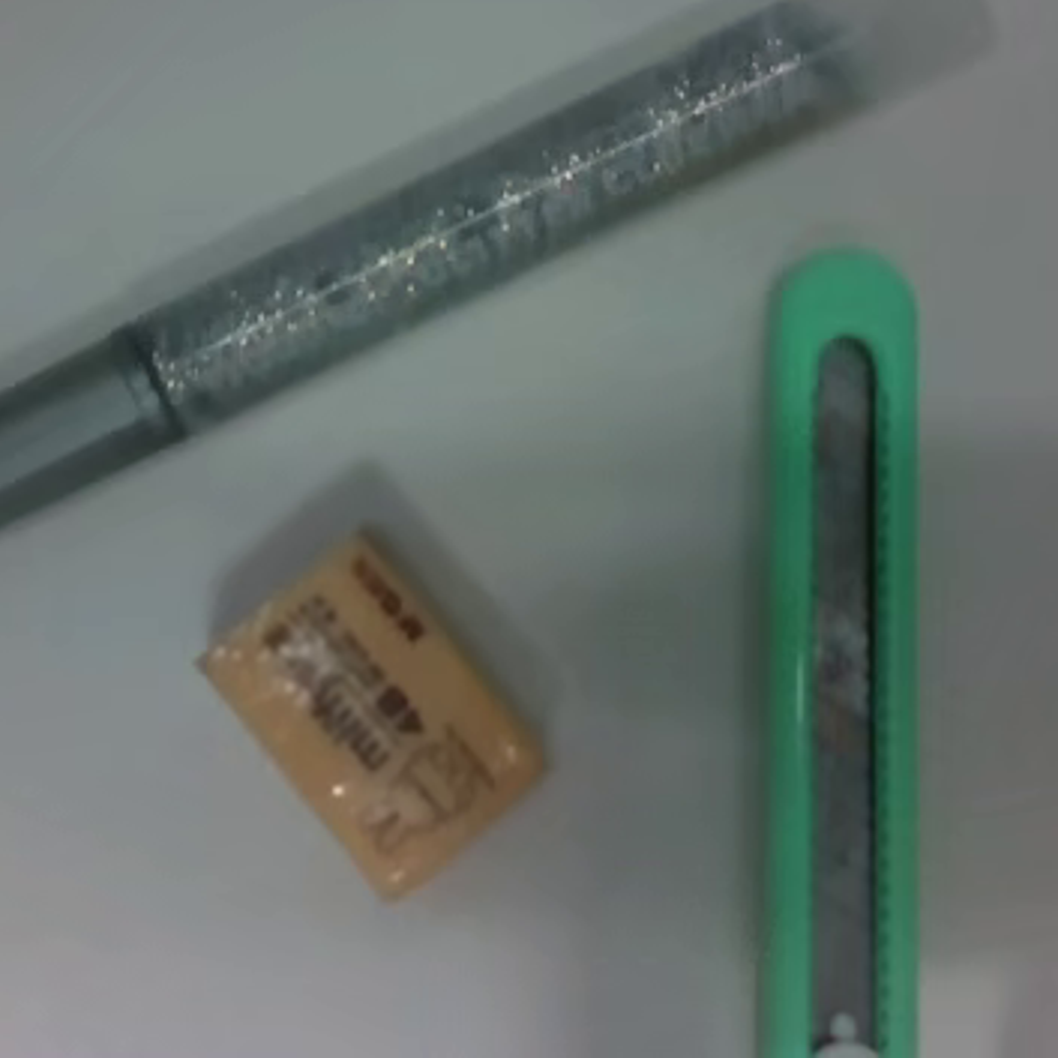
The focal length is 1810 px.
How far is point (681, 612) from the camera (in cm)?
19.6
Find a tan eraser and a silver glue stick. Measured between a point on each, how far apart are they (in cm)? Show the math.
Tan eraser: at (370, 723), depth ≈ 18.4 cm
Silver glue stick: at (370, 292), depth ≈ 19.0 cm
Offset in the image plane ≈ 4.4 cm
Depth offset = 19.0 − 18.4 = 0.6 cm
Straight-line distance = √(offset in the image plane² + depth offset²) = √(4.4² + 0.6²) = 4.4 cm
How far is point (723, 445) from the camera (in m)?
0.20
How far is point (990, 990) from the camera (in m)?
0.19
